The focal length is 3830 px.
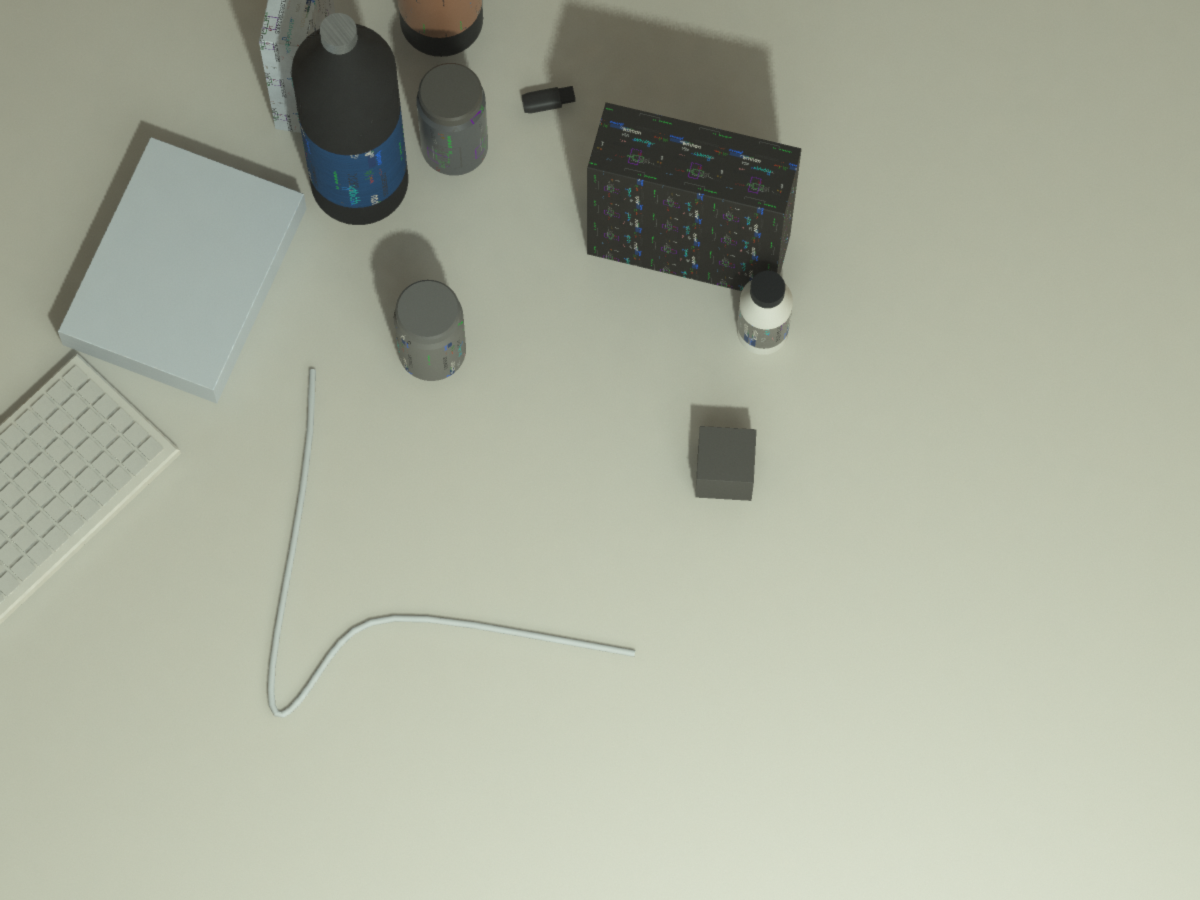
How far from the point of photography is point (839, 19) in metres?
3.484

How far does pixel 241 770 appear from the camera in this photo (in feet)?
10.665

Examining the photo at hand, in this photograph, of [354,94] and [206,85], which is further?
[206,85]

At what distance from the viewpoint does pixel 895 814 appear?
3240mm

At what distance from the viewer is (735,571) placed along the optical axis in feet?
10.861

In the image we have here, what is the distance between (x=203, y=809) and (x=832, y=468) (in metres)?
0.619

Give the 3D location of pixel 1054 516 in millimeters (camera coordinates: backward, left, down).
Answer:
(-3328, -395, 58)

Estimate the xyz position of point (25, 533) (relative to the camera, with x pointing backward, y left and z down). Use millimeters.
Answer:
(-3302, 496, 72)

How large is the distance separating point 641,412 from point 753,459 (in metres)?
0.123

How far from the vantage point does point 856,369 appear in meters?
3.372

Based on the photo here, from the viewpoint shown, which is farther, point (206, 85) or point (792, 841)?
point (206, 85)

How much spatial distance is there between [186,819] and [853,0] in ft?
3.153

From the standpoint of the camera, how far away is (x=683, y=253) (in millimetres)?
3347

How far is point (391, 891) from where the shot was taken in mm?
3217

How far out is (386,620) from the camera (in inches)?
129.49

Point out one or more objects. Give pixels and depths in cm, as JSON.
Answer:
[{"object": "bottle", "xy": [351, 121], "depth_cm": 320.4}, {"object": "box", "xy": [689, 198], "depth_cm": 323.0}]

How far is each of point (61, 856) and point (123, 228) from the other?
0.560m
